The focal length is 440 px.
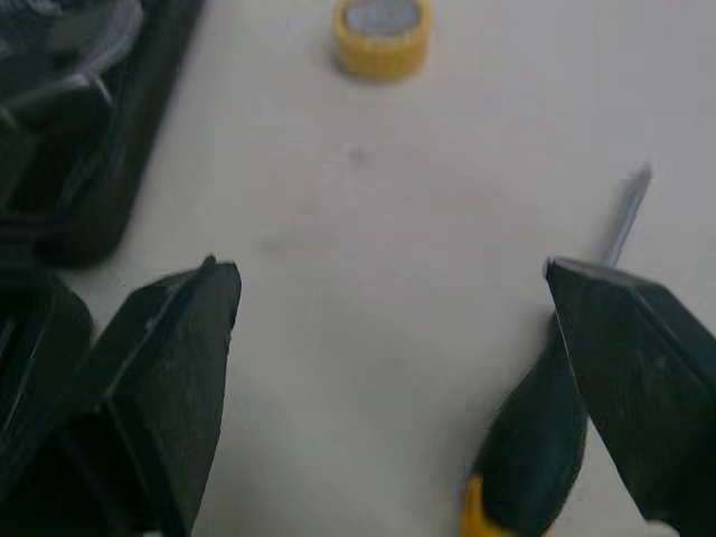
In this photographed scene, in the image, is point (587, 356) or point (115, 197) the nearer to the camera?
point (587, 356)

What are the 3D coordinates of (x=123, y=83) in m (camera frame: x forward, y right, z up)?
(0.200, -0.107, 0.086)

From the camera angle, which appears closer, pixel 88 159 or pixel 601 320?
pixel 601 320

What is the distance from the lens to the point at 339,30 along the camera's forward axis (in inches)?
8.92

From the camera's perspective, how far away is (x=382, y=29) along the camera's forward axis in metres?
0.23

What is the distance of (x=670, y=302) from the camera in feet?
0.22

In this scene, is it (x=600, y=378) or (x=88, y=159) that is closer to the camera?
(x=600, y=378)

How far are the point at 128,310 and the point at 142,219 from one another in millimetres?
144

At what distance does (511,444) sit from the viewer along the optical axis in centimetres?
12.9

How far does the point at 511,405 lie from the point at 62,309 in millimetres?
159

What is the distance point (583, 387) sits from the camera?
0.08 metres

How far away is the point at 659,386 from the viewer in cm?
6.2

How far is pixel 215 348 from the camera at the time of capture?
0.08 metres

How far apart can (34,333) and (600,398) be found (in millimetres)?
168

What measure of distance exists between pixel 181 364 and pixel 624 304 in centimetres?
6.9

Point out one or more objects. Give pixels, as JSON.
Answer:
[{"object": "black-handled screwdriver", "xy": [537, 437]}]

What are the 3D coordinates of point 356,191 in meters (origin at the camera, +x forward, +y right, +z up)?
(0.200, 0.000, 0.036)

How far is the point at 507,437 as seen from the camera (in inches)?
5.17
